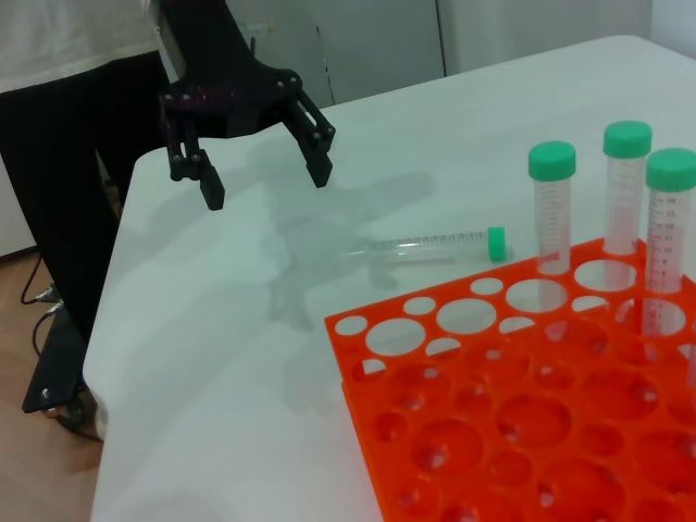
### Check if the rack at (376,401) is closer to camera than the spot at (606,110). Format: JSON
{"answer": true}

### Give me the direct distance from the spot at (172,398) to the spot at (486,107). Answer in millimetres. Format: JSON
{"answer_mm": 465}

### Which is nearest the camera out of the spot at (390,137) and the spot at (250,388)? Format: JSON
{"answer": "spot at (250,388)"}

